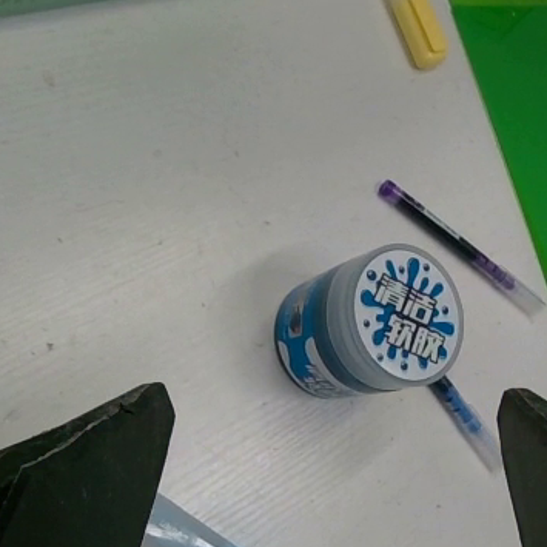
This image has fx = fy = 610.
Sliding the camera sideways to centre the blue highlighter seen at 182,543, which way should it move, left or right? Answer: left
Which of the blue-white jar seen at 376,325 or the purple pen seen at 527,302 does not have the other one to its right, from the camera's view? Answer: the purple pen
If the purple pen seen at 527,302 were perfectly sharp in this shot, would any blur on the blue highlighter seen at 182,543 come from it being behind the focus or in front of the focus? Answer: in front of the focus
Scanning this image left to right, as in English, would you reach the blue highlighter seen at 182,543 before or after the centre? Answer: before
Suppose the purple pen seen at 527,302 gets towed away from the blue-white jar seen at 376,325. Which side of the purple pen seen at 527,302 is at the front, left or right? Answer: right
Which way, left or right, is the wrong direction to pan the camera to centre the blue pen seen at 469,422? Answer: left
